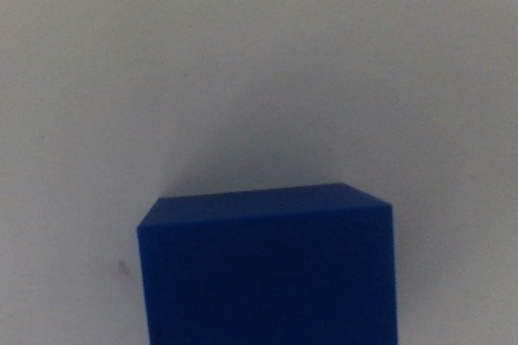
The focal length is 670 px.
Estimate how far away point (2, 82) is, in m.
0.171
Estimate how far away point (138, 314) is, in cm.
18.2
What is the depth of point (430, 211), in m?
0.181
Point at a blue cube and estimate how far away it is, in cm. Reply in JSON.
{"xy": [269, 260], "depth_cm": 13.0}
